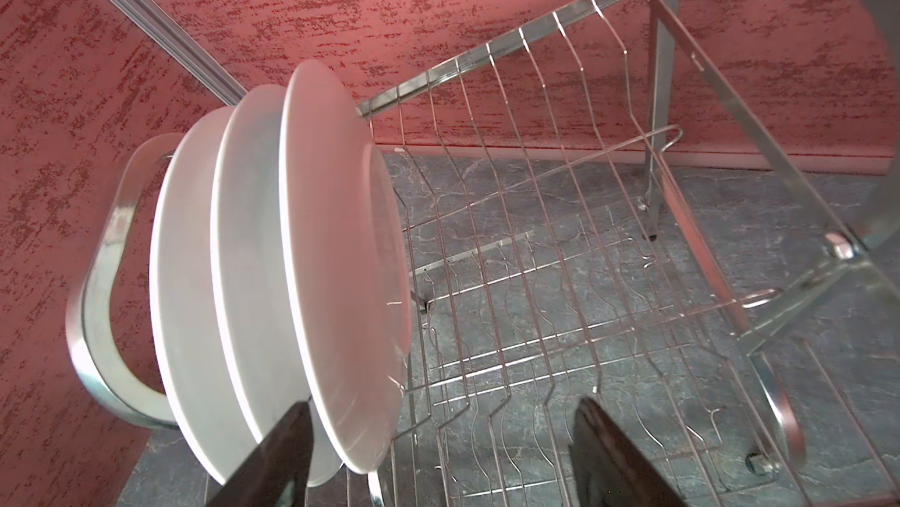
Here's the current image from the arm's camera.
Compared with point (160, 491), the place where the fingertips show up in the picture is higher.
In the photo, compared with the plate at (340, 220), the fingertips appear lower.
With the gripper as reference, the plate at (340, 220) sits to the left.
